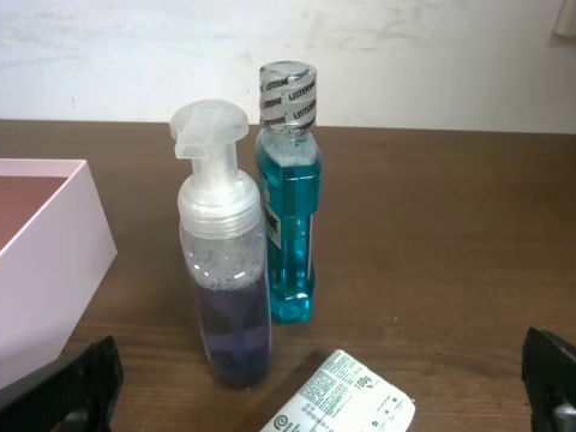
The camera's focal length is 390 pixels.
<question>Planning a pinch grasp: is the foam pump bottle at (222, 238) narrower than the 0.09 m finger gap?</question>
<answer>Yep</answer>
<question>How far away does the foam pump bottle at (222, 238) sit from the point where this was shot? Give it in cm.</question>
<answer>Approximately 18.5 cm.</answer>
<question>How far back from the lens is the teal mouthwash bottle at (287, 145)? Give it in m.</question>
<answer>I'd estimate 0.215 m.</answer>
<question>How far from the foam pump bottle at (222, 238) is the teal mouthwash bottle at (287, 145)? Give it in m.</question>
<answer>Close to 0.064 m.</answer>
